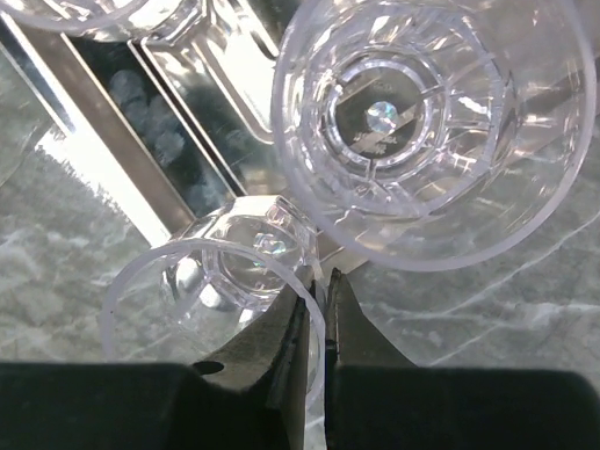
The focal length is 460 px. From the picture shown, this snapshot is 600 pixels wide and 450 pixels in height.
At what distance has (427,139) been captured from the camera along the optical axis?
20.1cm

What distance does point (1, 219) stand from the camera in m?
0.213

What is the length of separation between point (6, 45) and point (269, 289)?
148 mm

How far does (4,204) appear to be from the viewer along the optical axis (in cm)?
21.2

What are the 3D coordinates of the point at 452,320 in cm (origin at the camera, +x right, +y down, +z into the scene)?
(7.5, 4.7, 21.9)

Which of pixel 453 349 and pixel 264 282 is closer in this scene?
pixel 264 282

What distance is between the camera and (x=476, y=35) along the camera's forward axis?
0.619ft

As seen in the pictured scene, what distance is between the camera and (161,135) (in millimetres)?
203

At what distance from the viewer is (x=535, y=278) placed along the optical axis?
0.215 meters

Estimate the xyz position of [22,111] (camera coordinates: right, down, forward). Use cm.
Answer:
(-11.8, -4.8, 20.3)

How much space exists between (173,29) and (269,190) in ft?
0.255

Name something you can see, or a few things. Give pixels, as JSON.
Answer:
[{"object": "clear glass", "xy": [217, 287]}]

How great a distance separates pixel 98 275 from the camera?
217mm

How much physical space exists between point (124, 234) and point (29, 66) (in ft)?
0.259

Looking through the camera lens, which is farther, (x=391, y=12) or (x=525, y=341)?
(x=525, y=341)

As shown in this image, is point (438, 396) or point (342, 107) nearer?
point (438, 396)

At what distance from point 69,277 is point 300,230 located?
0.364ft

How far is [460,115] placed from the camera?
0.647ft
